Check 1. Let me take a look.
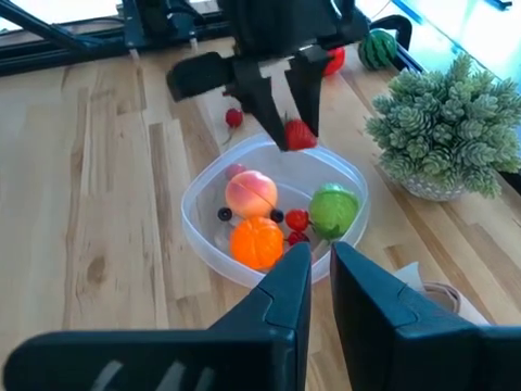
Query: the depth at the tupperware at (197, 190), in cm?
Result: roughly 43.0 centimetres
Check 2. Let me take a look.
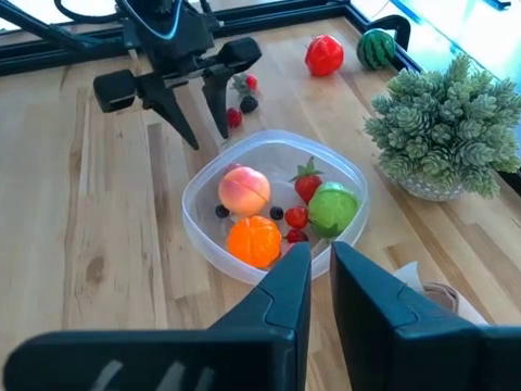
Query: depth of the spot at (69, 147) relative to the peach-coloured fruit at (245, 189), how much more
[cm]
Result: roughly 13.6 centimetres
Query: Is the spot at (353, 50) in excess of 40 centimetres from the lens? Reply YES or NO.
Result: YES
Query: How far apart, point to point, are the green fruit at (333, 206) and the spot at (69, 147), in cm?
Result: roughly 39.4 centimetres
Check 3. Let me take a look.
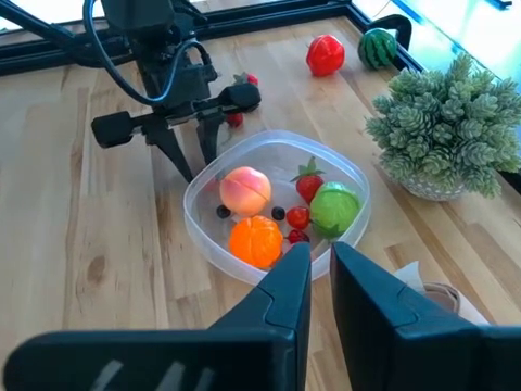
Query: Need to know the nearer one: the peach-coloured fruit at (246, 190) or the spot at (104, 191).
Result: the peach-coloured fruit at (246, 190)
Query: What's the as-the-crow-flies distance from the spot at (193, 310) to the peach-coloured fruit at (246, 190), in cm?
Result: roughly 13.5 centimetres
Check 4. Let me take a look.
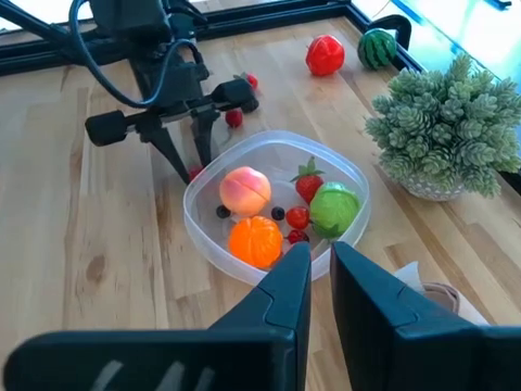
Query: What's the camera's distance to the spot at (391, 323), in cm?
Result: roughly 5.9 centimetres
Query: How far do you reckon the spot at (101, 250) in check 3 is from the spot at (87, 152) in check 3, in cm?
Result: roughly 18.0 centimetres
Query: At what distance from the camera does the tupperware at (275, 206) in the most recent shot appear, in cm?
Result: roughly 42.2 centimetres
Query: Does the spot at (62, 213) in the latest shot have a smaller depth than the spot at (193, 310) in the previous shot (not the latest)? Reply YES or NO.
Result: NO
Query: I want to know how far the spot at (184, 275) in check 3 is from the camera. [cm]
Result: roughly 37.5 centimetres
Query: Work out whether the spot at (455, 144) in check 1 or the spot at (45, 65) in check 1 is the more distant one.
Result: the spot at (45, 65) in check 1
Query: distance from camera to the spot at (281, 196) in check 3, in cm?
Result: roughly 43.6 centimetres
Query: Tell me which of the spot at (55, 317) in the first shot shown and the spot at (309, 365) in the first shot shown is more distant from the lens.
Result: the spot at (55, 317) in the first shot shown
